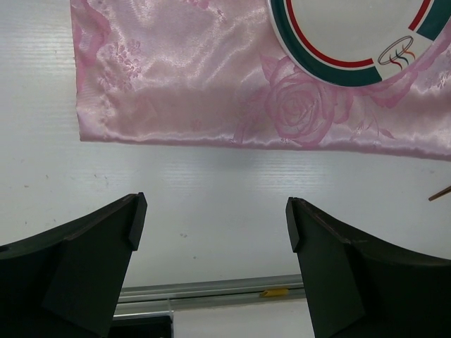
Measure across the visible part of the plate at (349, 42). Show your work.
True size ~ 16.2 cm
Edge pixels: (280, 43), (431, 43)
Size in pixels = 431 - 280 = 151 px
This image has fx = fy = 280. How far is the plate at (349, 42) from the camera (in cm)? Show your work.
Distance = focal length * true size / size in pixels = 280 * 16.2 / 151 = 30.0 cm
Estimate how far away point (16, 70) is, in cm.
26.4
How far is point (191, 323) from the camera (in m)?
0.420
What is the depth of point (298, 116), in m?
0.307
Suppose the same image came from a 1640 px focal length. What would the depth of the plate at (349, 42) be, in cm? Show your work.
Distance = focal length * true size / size in pixels = 1640 * 16.2 / 151 = 175.9 cm
